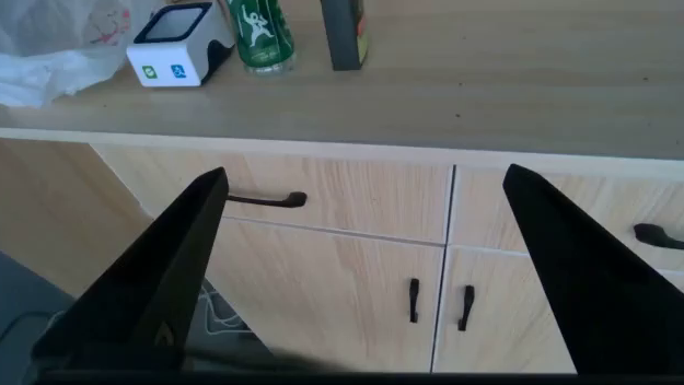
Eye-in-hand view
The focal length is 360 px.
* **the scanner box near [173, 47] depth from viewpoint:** 43.1 cm
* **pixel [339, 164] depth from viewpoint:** 36.6 cm
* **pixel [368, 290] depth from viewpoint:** 54.6 cm
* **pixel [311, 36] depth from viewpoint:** 50.9 cm
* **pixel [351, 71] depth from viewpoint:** 43.3 cm
